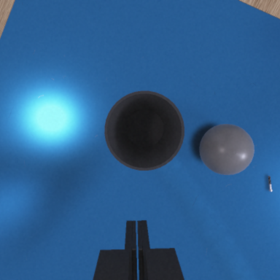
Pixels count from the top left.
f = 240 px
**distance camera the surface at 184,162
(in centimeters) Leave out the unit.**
36

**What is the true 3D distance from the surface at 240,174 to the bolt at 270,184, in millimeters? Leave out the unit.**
42

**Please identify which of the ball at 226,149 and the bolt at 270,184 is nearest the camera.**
ball

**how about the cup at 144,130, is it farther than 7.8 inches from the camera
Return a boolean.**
true

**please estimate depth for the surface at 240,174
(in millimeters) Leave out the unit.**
357

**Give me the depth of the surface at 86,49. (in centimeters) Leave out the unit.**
35

